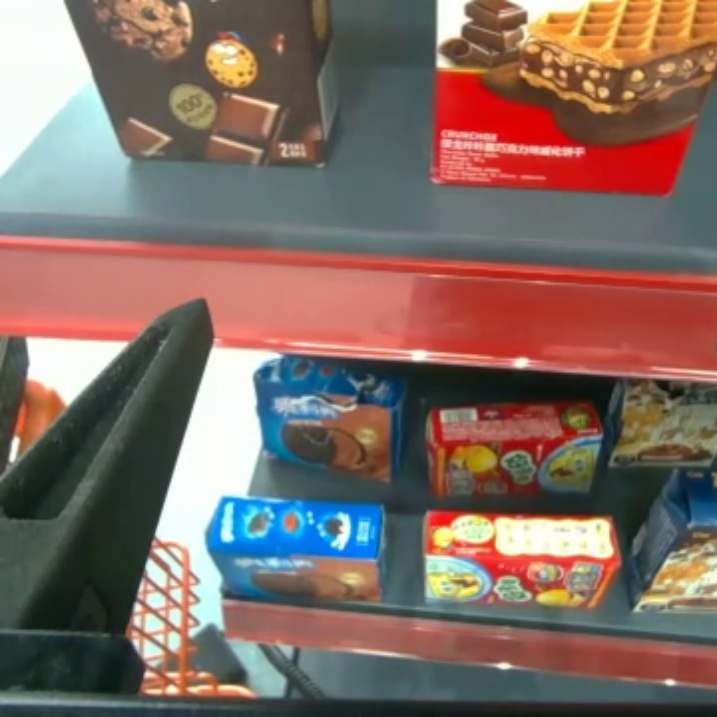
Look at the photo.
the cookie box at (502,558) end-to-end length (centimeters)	14.6
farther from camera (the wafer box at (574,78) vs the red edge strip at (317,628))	red edge strip
